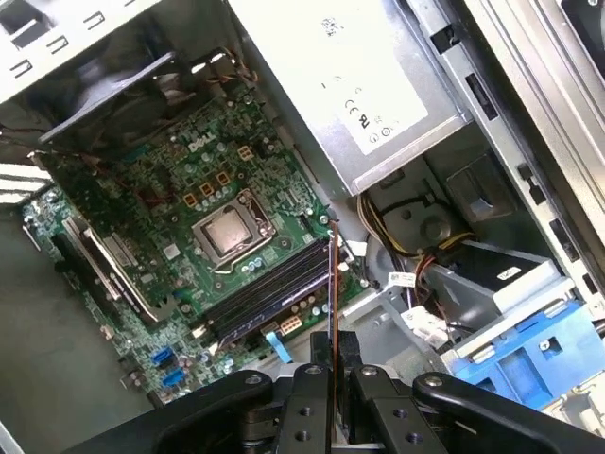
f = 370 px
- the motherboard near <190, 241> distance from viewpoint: 35.4 cm
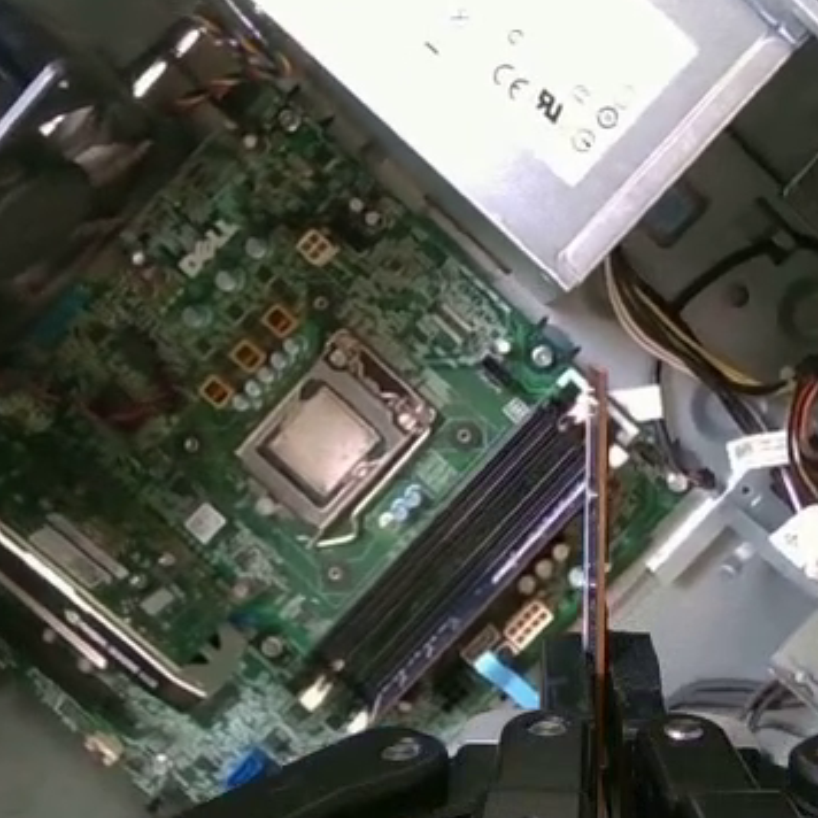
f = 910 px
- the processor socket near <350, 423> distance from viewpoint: 34.9 cm
